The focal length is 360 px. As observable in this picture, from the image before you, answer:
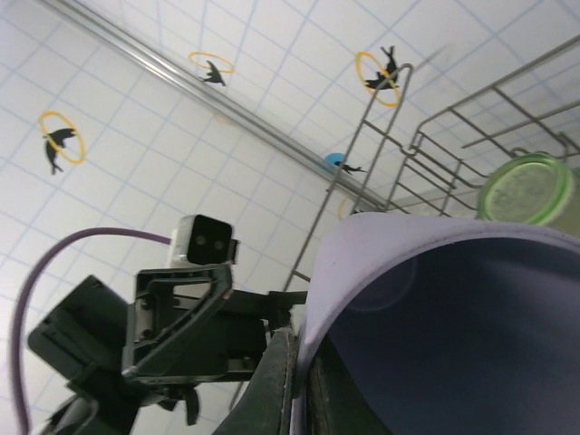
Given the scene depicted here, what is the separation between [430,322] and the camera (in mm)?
159

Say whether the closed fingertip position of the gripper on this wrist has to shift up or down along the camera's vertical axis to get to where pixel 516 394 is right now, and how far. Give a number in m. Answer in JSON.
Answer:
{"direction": "down", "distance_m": 0.025}

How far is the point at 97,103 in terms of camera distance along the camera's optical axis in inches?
28.15

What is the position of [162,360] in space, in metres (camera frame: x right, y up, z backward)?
(-0.076, -0.082, -0.204)

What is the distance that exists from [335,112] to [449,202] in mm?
258

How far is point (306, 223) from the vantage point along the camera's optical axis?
836 millimetres

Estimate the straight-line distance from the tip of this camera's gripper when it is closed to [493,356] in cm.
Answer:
8.1

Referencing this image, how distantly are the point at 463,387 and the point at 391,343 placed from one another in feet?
0.117

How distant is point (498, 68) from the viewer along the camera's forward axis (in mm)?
410

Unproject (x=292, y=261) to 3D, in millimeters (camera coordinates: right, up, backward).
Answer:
(-3, -99, -815)

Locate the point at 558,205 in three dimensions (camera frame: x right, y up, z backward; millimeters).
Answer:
(162, 8, -214)

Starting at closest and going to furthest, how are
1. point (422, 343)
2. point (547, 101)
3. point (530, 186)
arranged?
1. point (422, 343)
2. point (530, 186)
3. point (547, 101)

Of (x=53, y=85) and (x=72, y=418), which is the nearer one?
(x=72, y=418)

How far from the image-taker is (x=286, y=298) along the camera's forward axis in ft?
0.967

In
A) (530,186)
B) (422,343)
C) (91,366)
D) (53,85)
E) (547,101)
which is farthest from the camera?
(53,85)

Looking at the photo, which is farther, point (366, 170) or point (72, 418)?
point (366, 170)

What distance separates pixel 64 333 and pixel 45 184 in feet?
1.699

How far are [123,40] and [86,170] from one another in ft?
0.910

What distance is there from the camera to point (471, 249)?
134mm

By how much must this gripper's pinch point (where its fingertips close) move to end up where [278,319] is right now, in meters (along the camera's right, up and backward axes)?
(-0.014, -0.049, -0.197)

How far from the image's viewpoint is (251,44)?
0.579m

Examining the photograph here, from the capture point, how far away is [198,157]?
0.771 m

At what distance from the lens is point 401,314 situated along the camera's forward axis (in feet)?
0.572

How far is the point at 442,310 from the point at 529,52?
362 millimetres

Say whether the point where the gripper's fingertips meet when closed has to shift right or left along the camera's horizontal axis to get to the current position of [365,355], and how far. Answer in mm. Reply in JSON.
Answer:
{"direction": "right", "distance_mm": 30}

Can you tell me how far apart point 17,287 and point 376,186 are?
75.2cm

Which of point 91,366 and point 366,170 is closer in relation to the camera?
point 91,366
